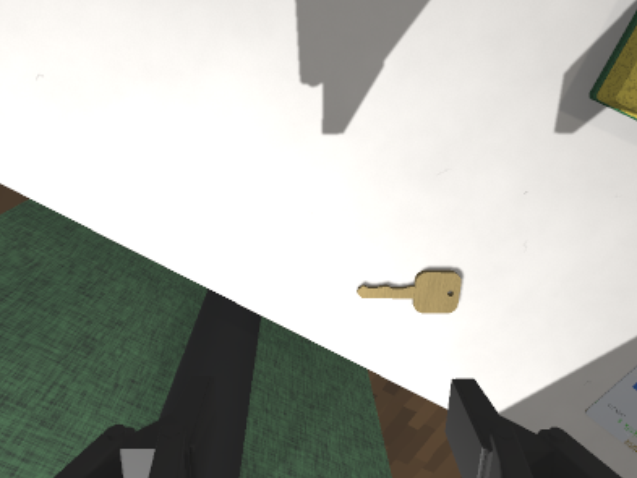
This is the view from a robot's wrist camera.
range to pixel (388, 428) ... 127.8 cm
line length the key at (423, 292) to pixel (388, 428) ... 110.7 cm
the key at (423, 292) compared to pixel (427, 443), nearer ... the key at (423, 292)
distance between pixel (114, 316) and pixel (427, 443) ... 97.8 cm
pixel (180, 339) depth from viewpoint ... 66.5 cm
nearest to cam (pixel (106, 355)|pixel (454, 349)) ... pixel (454, 349)
